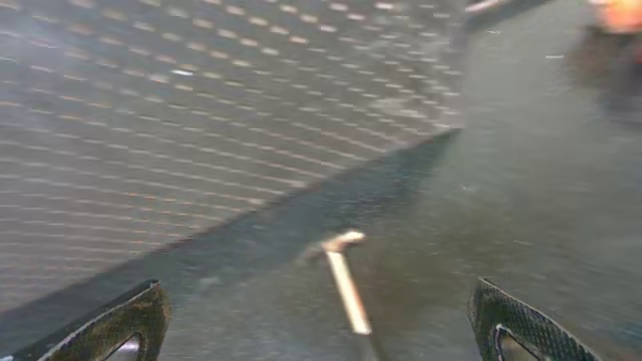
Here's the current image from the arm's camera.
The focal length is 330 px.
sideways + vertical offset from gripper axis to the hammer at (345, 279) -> Move 0.023 m right and 0.166 m down.
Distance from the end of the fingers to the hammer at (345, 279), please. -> The hammer at (345, 279) is 0.239 m away.
